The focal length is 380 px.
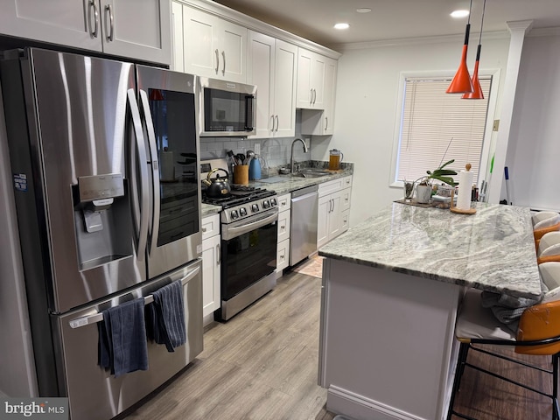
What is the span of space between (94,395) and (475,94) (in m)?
2.97

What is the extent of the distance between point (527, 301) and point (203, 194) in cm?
230

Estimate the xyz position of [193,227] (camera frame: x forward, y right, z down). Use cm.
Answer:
(226, -51, 10)

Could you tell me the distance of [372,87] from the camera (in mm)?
4879

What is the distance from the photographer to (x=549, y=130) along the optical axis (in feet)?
13.6

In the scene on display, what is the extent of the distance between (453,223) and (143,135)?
2.01 meters

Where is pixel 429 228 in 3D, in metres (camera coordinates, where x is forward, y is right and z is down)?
(2.40, 0.94, 0.12)

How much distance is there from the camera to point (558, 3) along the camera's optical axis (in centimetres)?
313

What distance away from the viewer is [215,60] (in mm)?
2982

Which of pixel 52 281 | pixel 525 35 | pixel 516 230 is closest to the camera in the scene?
pixel 52 281

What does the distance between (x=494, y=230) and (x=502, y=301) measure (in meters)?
0.85

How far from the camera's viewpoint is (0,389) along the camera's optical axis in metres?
1.91

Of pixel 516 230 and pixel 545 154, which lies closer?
pixel 516 230

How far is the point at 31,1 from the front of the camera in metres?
1.46

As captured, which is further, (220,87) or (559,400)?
(220,87)

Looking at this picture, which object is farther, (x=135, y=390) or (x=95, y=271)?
(x=135, y=390)

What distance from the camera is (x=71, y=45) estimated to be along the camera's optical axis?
1.63m

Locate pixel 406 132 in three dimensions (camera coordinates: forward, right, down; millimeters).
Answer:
(4844, 1610, -986)

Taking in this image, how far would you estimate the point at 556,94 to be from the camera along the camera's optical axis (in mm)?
4047

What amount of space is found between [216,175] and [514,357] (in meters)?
2.70

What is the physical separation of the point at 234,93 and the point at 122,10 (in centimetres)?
137

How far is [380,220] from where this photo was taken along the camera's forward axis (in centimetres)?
260

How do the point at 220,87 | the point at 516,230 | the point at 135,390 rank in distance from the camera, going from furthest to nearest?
the point at 220,87 > the point at 516,230 > the point at 135,390
